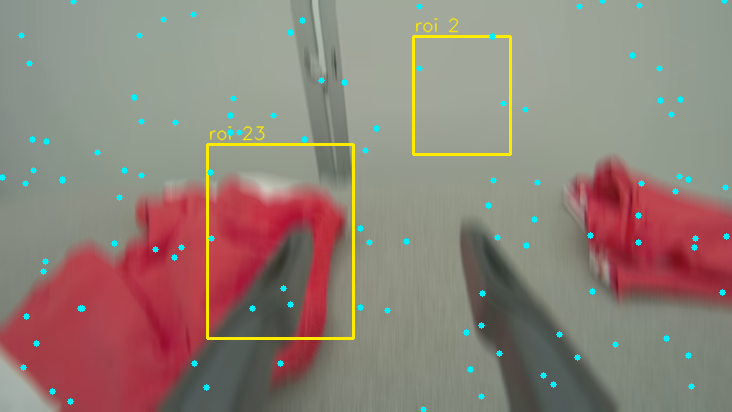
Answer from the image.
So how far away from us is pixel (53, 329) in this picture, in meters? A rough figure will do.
0.27 m
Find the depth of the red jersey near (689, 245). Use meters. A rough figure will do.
0.29 m
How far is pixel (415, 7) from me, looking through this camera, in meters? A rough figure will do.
0.66 m
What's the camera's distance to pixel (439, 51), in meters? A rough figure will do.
0.69 m
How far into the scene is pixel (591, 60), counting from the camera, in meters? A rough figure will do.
0.66 m
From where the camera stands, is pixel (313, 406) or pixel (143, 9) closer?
pixel (313, 406)
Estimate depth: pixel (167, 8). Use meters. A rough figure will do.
0.71 m
